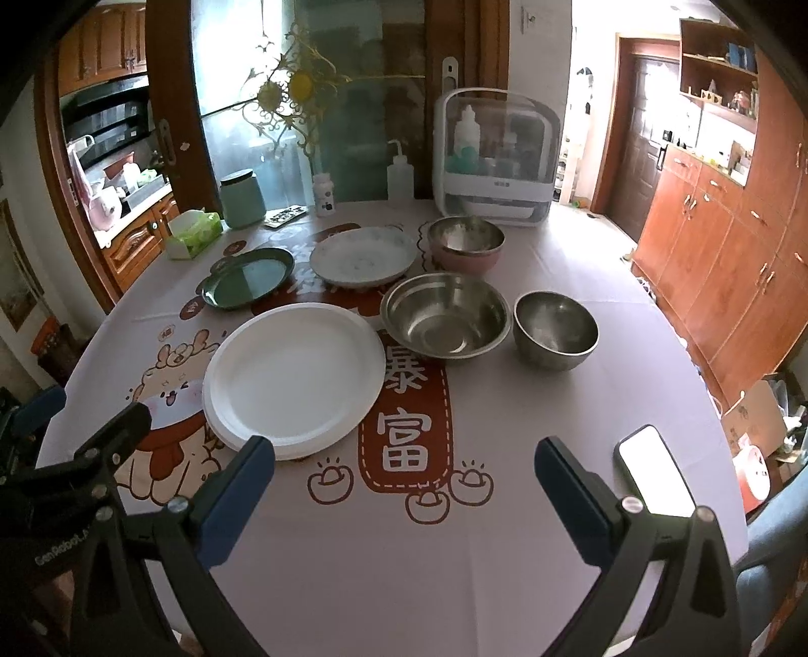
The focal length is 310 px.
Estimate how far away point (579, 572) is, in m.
0.19
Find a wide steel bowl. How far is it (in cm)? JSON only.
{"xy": [445, 314], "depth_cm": 41.2}
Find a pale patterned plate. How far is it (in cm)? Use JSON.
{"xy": [362, 255], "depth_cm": 51.3}
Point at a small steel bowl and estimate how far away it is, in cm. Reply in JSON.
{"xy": [556, 331], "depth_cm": 36.1}
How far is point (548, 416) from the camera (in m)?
0.31
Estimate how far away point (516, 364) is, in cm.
36.0
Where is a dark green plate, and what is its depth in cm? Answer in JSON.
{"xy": [248, 277], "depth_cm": 49.1}
